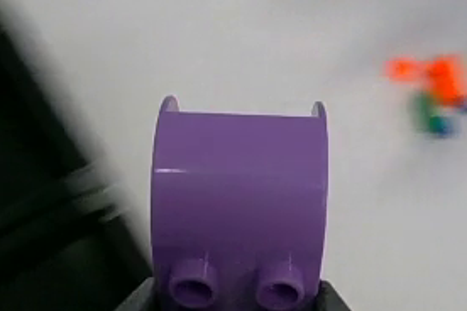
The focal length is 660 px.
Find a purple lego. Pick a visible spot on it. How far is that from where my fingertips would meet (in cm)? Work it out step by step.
Where the fingertips would meet: pixel (238, 292), depth ≈ 14.9 cm
Purple lego: pixel (239, 183), depth ≈ 12.2 cm
Forward = object depth − fingertip depth = 12.2 − 14.9 = -2.7 cm
Right of the fingertips ≈ 0.1 cm
Down from the fingertips ≈ -2.3 cm
Total distance = √(forward² + right² + down²) = √((-2.7)² + 0.1² + (-2.3)²) = 3.5 cm
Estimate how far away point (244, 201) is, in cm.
12.3
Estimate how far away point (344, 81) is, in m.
0.526
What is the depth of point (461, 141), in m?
0.577
